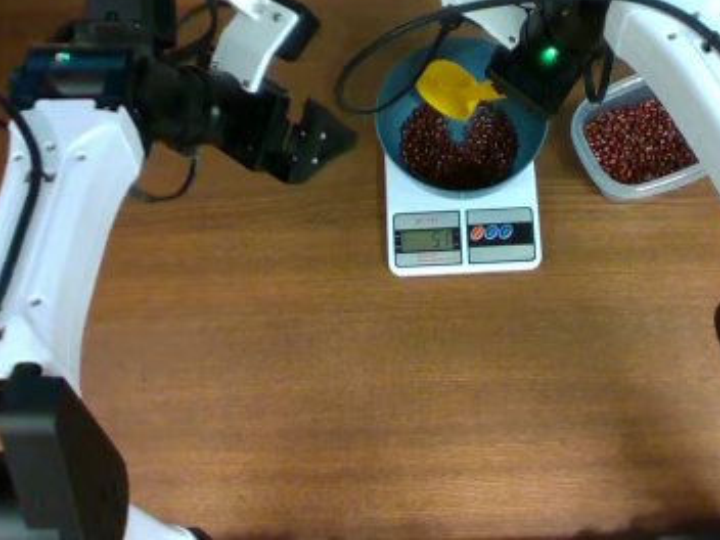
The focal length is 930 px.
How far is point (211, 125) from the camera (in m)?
0.686
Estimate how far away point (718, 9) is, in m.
0.539
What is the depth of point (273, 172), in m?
0.723
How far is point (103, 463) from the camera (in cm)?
47.2
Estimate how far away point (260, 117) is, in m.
0.702
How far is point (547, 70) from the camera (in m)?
0.714
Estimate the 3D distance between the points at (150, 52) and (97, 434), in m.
0.245
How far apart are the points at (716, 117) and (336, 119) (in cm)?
32.2
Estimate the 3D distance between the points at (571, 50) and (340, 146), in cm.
20.4
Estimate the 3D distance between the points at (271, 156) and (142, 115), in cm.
14.8
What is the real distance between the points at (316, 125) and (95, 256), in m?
0.226
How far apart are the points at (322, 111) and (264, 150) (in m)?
0.052
